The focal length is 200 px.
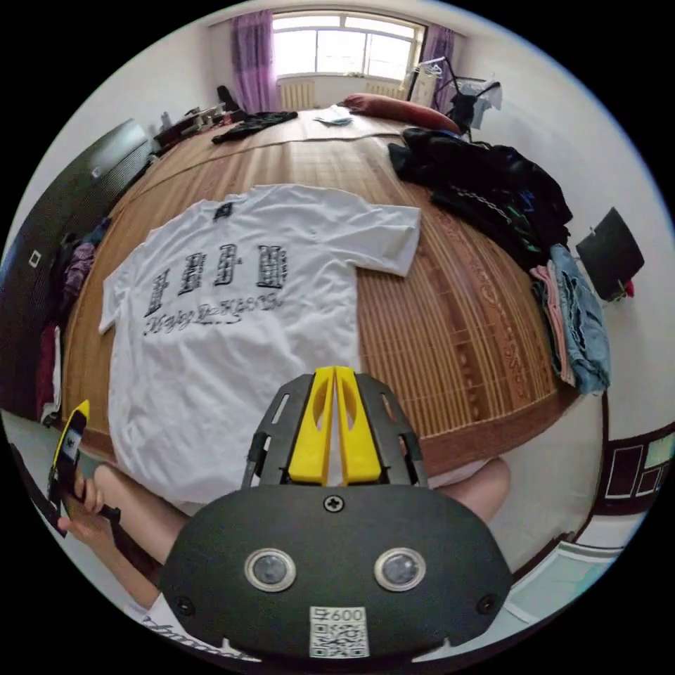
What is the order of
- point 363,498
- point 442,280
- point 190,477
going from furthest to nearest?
point 442,280 → point 190,477 → point 363,498

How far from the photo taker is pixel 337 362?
240 millimetres

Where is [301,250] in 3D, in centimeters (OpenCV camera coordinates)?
(-6.2, -16.5, 31.5)

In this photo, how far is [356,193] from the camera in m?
0.367

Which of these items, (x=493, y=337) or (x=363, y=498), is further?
(x=493, y=337)

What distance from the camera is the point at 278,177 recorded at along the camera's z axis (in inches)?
15.26

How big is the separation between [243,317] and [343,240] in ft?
0.682

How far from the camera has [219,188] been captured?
38.0cm

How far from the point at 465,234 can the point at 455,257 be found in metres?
0.089

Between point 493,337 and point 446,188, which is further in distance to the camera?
point 446,188

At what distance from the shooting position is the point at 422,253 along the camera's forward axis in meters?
0.318

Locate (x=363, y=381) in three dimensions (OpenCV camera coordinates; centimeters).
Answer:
(1.3, 1.8, 9.9)

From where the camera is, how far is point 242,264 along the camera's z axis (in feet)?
1.012

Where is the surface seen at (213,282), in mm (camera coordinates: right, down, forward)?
(-216, -111, 294)

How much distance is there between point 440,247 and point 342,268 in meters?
0.198

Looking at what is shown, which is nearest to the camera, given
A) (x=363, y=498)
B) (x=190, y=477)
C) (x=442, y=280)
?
(x=363, y=498)

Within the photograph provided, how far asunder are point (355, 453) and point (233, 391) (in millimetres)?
233

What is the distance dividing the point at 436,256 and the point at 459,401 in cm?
25.1

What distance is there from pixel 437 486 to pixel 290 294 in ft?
1.215

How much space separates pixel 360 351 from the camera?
0.270m

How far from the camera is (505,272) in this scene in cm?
29.7

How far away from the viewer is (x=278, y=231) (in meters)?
0.330

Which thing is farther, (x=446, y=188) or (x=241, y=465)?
(x=446, y=188)
